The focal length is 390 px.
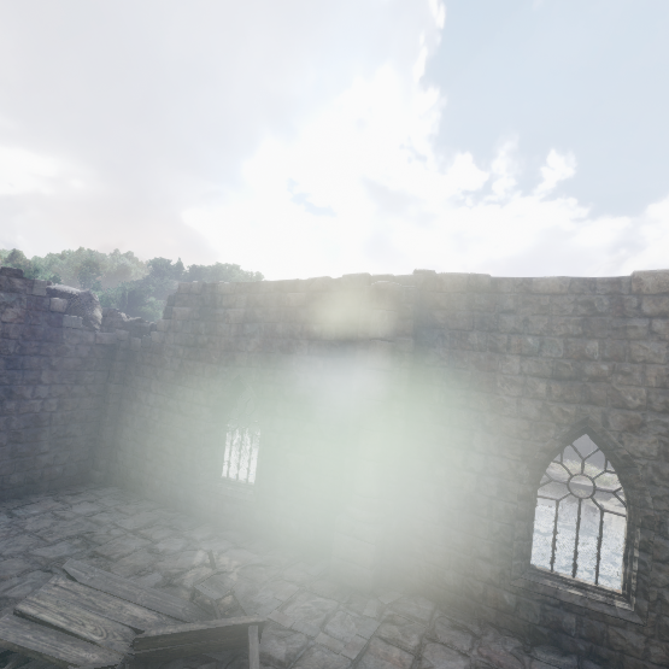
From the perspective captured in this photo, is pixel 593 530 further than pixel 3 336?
Yes

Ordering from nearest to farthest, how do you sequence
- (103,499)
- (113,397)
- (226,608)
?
1. (226,608)
2. (103,499)
3. (113,397)

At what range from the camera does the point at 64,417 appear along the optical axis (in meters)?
12.1

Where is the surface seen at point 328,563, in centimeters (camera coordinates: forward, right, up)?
(895, -13, -540)

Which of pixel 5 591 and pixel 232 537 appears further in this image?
pixel 232 537

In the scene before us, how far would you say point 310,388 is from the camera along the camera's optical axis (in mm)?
9839

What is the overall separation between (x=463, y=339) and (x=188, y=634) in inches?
277

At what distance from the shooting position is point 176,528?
1038cm

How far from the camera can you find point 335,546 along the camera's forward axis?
8247 mm

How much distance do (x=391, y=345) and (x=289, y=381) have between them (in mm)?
3093

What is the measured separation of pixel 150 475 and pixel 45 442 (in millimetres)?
3121

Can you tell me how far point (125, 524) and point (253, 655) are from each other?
255 inches

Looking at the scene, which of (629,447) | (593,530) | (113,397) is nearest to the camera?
(629,447)

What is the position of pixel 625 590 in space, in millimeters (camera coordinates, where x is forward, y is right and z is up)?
(6607, 5174, -4556)

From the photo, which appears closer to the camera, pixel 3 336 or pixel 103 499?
pixel 3 336

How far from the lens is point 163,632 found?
5493mm

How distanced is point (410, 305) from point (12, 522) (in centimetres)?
1115

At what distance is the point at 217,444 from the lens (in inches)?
447

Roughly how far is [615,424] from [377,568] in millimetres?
5486

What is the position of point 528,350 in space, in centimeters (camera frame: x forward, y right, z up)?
(762, 390, -33)

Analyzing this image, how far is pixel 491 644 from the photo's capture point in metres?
6.74

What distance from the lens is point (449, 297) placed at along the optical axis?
843 centimetres

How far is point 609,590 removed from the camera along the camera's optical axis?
22.0 ft
